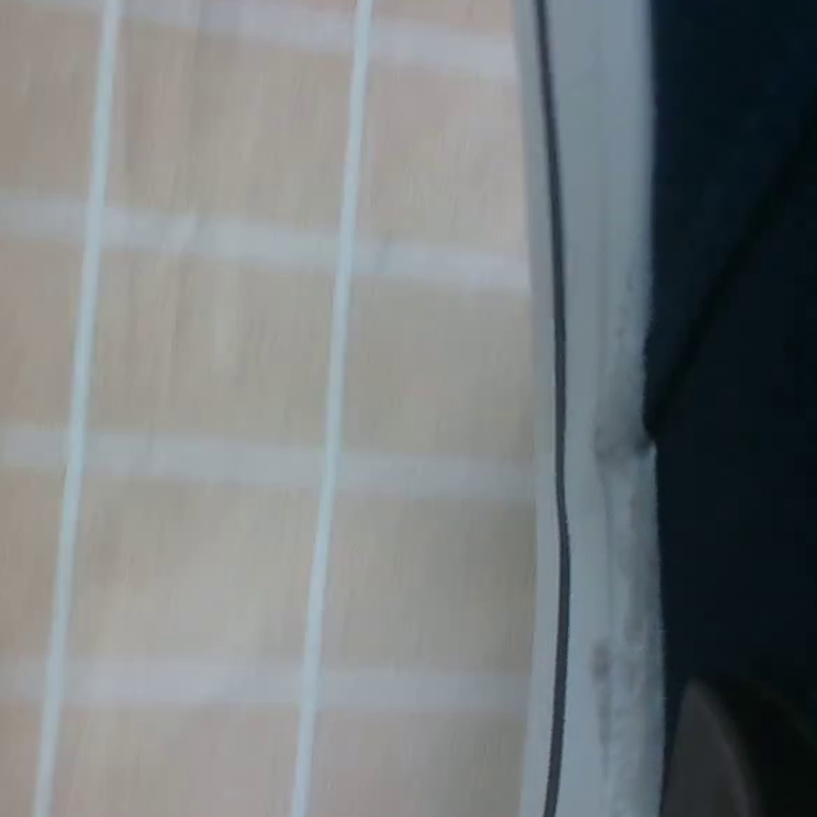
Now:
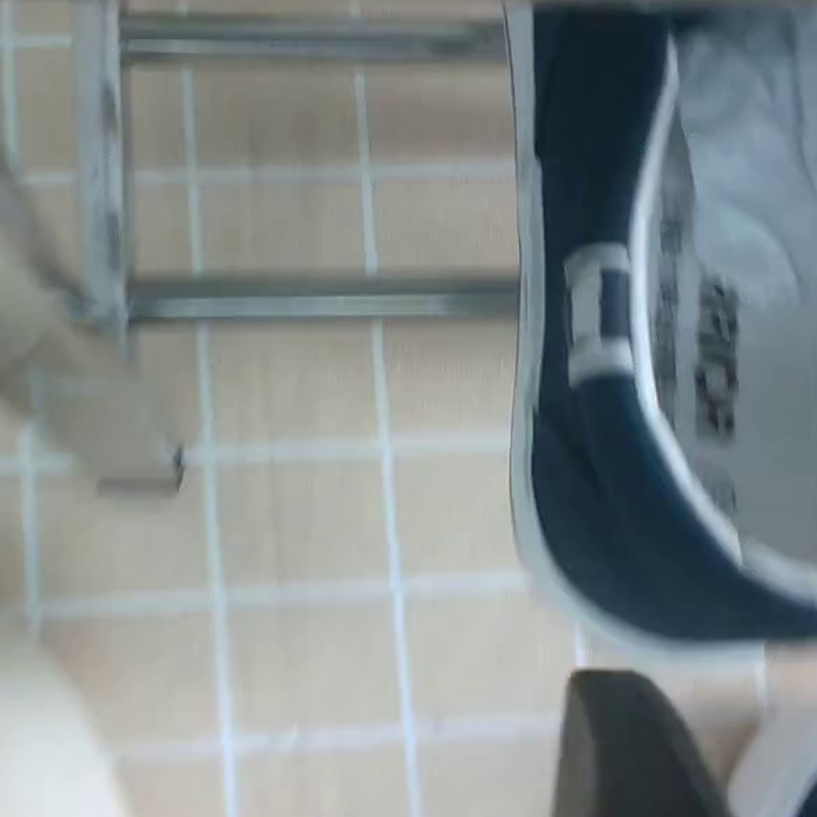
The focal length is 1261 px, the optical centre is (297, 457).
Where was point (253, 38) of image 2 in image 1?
out of view
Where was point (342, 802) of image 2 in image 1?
[229, 329]
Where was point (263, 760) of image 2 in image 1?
[131, 256]
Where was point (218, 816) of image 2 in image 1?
[61, 319]
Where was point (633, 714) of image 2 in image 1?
on the gripper
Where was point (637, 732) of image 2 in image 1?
on the gripper
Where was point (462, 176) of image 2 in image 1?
out of view
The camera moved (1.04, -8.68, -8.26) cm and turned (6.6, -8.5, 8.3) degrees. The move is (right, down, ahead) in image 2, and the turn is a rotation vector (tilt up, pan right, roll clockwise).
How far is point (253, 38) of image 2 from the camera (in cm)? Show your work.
In image 1: out of view, so can't triangulate
Depth ≈ 35.0 cm
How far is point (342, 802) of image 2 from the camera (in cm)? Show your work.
In image 1: (229, 329)
Lens distortion: small
Without the rotation = (229, 329) rotated by (-6.6, 8.5, -8.3) degrees = (409, 472)
Disparity in y = 472 - 802 = -330 px
Pixels from centre = 472 - 457 = 15 px
Depth = (focal length · move down - pixels from centre · move ahead) / disparity = (1261 · (-8.68) - 15 · (-8.26)) / (-330) = (-10945.48 - (-123.9)) / (-330) = -10821.58 / (-330) = 32.8 cm
